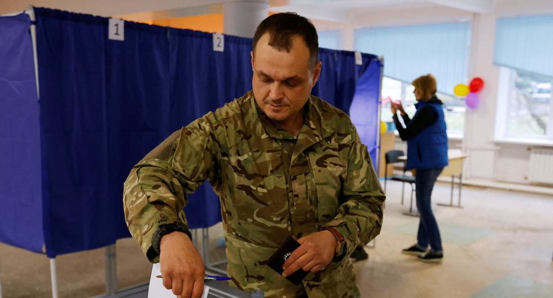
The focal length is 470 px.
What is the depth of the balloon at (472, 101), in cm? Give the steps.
Edges: (472, 92), (472, 109)
True size: about 28.0 cm
Apparent size = 109 - 92 = 17 px
Distance = focal length * true size / apparent size = 470 * 28.0 / 17 = 774.1 cm
